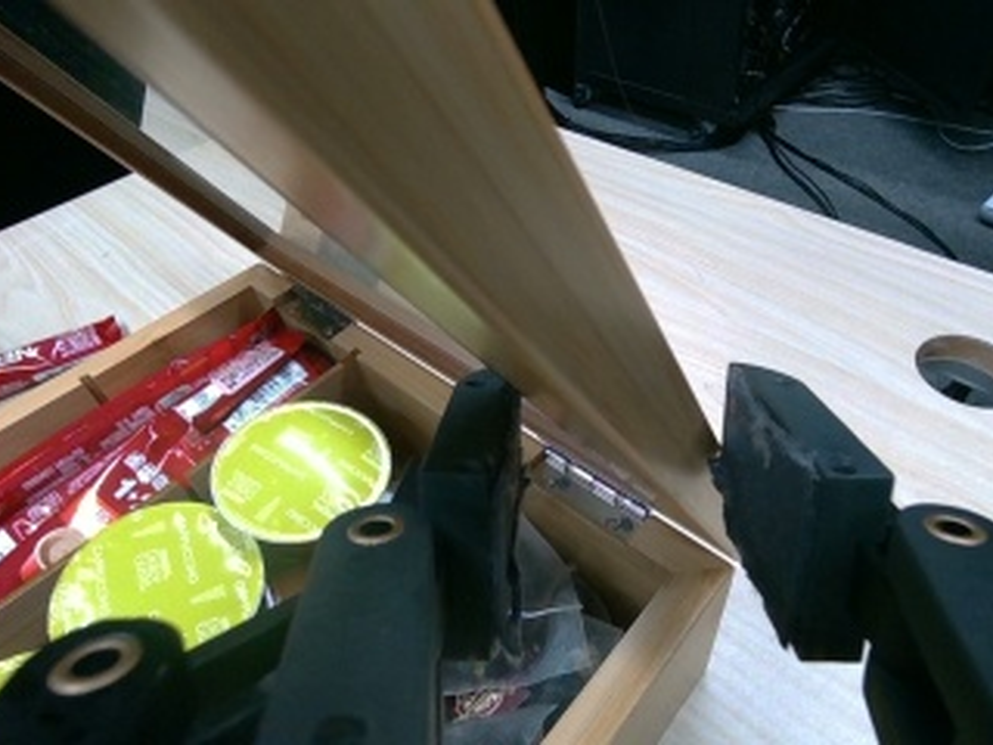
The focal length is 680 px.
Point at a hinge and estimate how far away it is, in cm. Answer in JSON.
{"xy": [612, 507], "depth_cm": 19.4}
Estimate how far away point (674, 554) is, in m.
0.183
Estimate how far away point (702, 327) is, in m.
0.357
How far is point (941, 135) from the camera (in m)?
1.767
